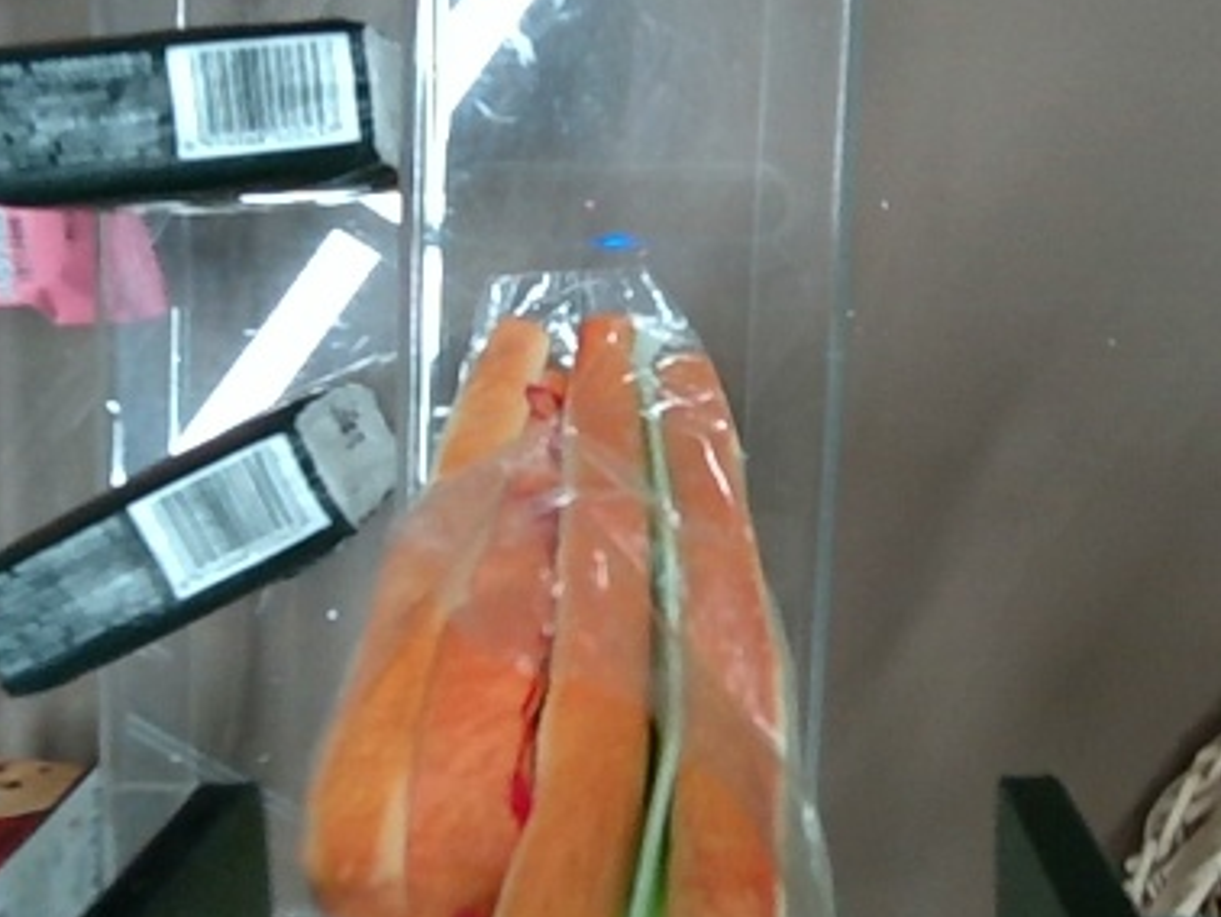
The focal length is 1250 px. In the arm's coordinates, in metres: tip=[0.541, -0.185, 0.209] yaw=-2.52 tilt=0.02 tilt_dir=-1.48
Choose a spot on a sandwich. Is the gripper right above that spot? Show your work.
Sandwich: at (583, 718)
Spot straight below the gripper: (643, 790)
Gap right in the image ≈ -0.005 m
Gap up in the image ≈ 0.016 m
Image right, in the arm's axes = (cos(yaw), sin(yaw)) = (cos(-2.52), sin(-2.52)) = (-0.813, -0.582)
Image up, in the arm's axes = (-sin(yaw), cos(yaw)) = (0.582, -0.813)
Move = gap right · image right + gap up · image up = -0.005 · (-0.813, -0.582) + 0.016 · (0.582, -0.813) = (0.013, -0.010) m
New position = tip + move = (0.541, -0.185) + (0.013, -0.010) = (0.554, -0.195) m
Length of the move = √(0.013² + (-0.010)²) = 0.016 m
Lined up (within 0.02 m)? 0.016 < 0.02, so yes
